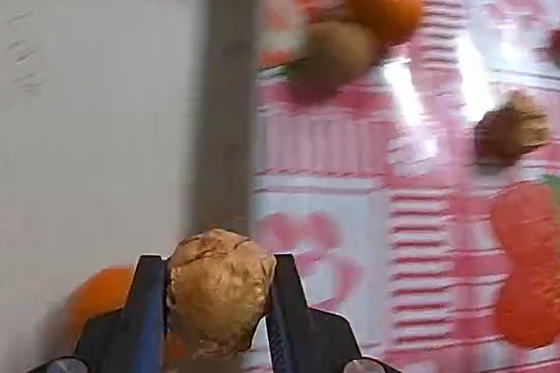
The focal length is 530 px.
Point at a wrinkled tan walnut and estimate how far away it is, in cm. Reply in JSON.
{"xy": [219, 270], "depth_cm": 11.3}
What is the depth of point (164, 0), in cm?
22.7
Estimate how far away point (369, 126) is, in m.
0.221
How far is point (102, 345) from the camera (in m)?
0.085
